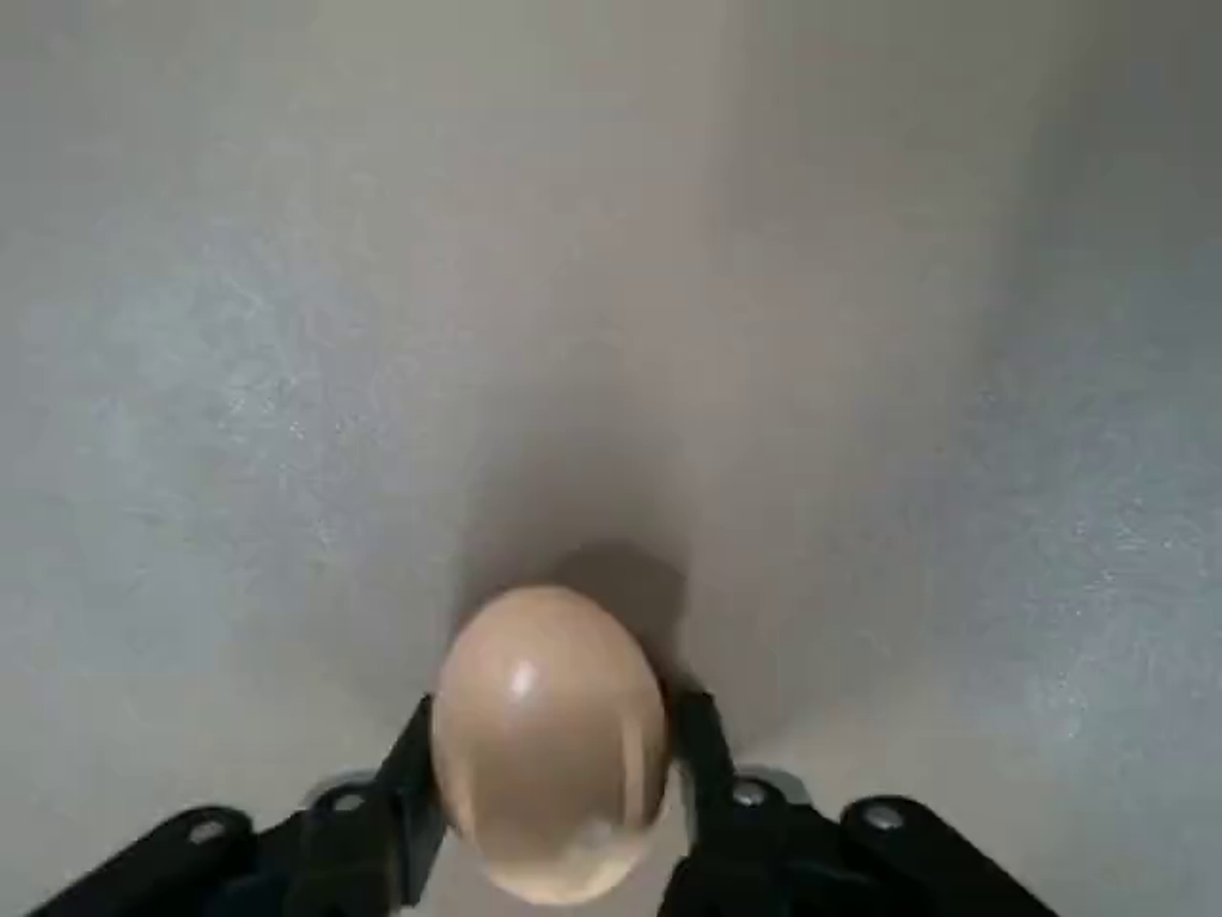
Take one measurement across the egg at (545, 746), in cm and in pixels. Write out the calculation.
Real span ≈ 4.1 cm
Endpoints: (432, 746), (667, 746)
Span in pixels = 667 - 432 = 235 px
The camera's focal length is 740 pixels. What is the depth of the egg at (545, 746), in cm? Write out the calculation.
Distance from the camera = focal length × real span / span in pixels = 740 × 4.1 / 235 = 12.9 cm
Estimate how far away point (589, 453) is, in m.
0.14
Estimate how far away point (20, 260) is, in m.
0.14
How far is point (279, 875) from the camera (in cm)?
9.6
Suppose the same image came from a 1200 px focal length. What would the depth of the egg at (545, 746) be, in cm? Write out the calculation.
Distance from the camera = focal length × real span / span in pixels = 1200 × 4.1 / 235 = 20.9 cm
